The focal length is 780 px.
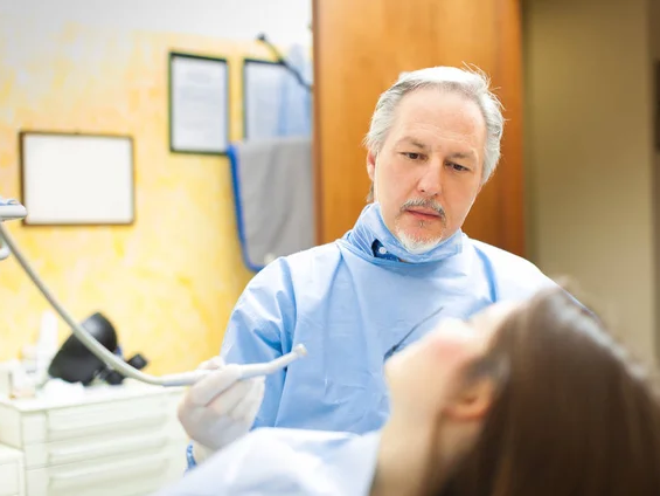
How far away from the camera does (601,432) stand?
30.8 inches

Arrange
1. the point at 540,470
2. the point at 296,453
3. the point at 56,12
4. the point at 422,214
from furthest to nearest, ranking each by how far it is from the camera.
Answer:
the point at 56,12
the point at 422,214
the point at 296,453
the point at 540,470

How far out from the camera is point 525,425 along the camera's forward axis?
80 centimetres

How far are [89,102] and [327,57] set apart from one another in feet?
3.70

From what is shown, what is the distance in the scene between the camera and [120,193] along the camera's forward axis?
10.4 ft

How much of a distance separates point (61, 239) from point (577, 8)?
2.32 meters

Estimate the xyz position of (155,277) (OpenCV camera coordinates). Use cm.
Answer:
(-73, 12, 326)

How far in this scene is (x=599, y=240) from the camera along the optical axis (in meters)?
3.21

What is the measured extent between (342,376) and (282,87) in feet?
7.52

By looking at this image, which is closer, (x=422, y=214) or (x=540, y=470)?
(x=540, y=470)

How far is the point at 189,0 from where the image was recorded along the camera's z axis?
3.31m

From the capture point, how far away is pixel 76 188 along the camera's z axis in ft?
10.1

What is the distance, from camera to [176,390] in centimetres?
290

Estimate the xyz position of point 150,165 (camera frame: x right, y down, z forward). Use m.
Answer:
(-0.75, -0.34, 3.24)

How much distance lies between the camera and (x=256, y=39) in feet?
11.5

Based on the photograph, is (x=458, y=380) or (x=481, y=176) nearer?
(x=458, y=380)

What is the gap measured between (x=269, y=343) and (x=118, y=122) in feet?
6.43

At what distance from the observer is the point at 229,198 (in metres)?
3.45

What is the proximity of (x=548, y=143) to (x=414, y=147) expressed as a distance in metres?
2.01

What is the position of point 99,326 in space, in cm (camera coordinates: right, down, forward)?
(-83, 29, 283)

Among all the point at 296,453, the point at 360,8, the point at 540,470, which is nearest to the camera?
the point at 540,470

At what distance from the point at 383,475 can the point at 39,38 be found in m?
2.60

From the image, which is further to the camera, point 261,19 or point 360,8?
point 261,19
